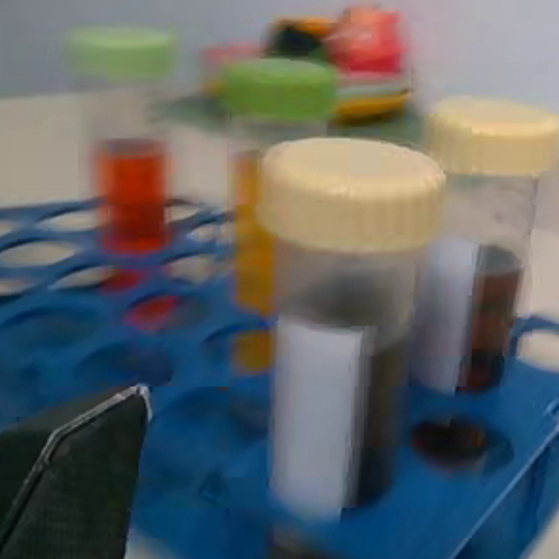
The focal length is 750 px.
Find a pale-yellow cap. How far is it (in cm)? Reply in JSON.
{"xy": [336, 194], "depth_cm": 12.6}
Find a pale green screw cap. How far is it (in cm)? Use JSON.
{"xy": [120, 54], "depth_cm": 24.2}
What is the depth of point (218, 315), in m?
0.240
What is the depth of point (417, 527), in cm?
16.2
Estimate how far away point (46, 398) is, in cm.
20.6
